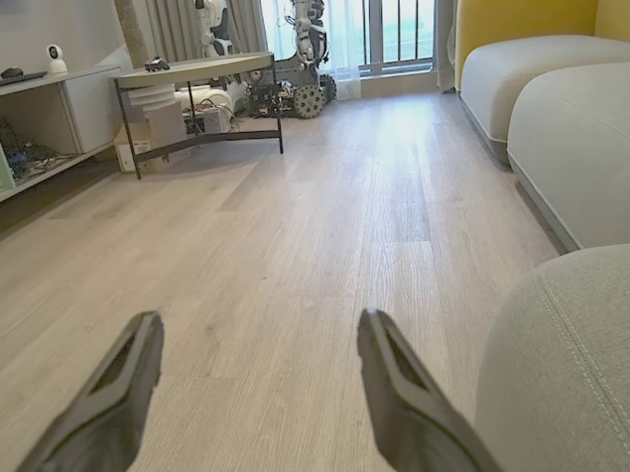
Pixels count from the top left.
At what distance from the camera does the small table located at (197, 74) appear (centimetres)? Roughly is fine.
~224 centimetres
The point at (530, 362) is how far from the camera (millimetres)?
~428 millimetres
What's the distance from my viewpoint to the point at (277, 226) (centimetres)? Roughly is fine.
~160 centimetres
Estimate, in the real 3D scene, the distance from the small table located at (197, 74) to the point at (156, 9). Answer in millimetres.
~1718 millimetres
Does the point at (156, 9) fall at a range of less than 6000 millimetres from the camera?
yep
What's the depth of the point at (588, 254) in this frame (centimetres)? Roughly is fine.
~52 centimetres
